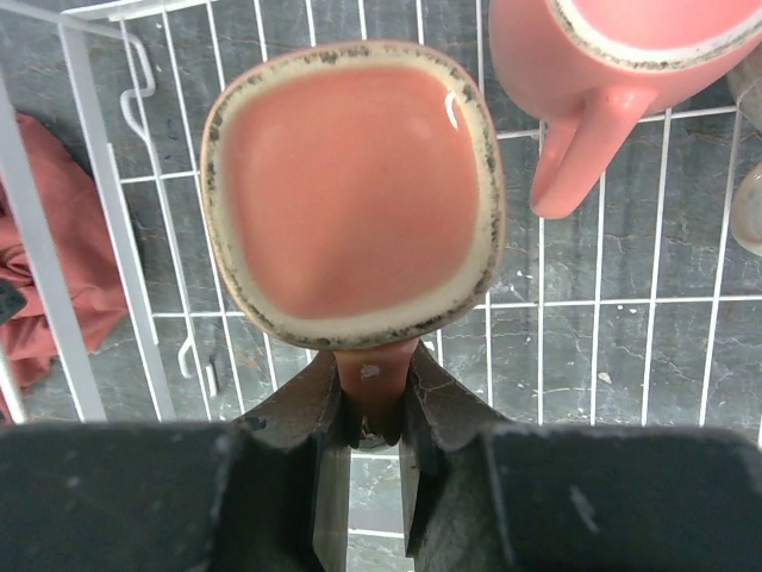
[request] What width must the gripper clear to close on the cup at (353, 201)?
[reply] approx. 47 mm
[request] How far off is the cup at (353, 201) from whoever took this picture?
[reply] approx. 66 mm
